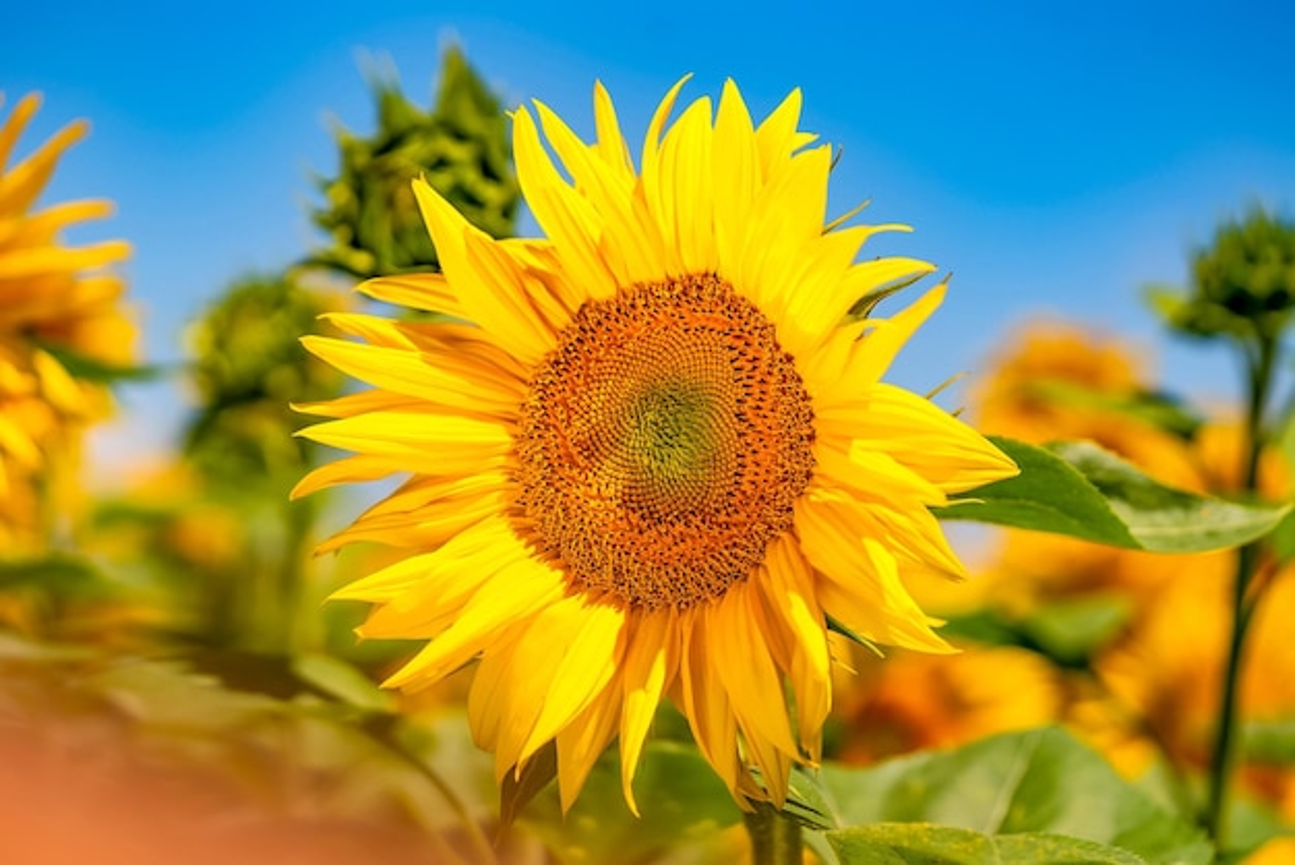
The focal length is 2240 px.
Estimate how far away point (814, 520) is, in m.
0.585
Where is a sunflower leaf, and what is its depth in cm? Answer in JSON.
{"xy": [1109, 503], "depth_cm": 61.8}
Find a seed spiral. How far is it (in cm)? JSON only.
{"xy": [665, 443], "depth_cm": 62.4}
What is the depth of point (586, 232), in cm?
60.5
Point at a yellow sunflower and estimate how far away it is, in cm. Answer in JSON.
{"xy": [650, 445], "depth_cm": 62.3}
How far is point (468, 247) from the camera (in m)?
0.615
